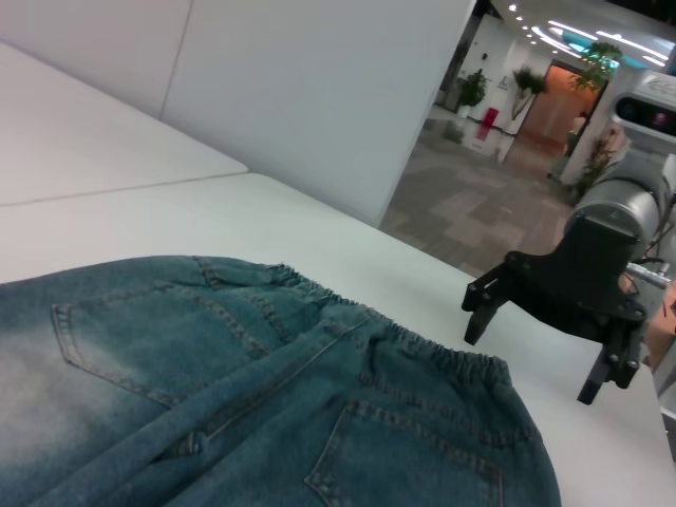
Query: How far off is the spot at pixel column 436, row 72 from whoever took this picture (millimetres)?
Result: 850mm.
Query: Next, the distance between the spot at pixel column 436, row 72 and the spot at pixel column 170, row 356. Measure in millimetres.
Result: 594mm.
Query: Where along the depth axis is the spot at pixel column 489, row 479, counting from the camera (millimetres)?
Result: 391mm.
